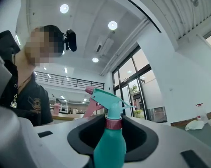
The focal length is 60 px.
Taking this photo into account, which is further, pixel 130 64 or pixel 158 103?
pixel 130 64

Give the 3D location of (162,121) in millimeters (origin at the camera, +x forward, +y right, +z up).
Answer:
(1727, 2320, -1588)

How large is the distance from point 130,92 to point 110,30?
3.838 m

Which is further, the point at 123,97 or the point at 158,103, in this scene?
the point at 123,97

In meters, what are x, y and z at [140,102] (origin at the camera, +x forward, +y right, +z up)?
(2.825, 1.798, -0.996)

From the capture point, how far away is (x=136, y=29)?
8.110 ft

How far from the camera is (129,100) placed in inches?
138.71

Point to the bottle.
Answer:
[107, 149]

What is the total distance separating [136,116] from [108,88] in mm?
3194

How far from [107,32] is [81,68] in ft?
12.148

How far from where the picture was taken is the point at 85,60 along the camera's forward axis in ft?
15.945

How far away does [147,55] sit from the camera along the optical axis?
2.317 m

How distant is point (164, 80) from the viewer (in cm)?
165.7

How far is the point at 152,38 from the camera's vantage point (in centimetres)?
203.1

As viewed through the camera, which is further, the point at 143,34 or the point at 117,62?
the point at 117,62

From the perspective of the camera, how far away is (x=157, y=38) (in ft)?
5.970

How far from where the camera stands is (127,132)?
0.071 m

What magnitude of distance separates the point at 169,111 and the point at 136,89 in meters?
1.957
